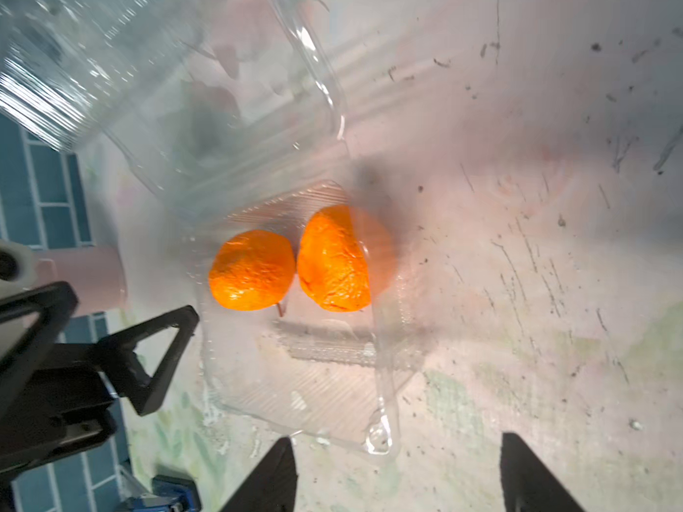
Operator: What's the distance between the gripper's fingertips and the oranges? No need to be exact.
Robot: about 16 centimeters
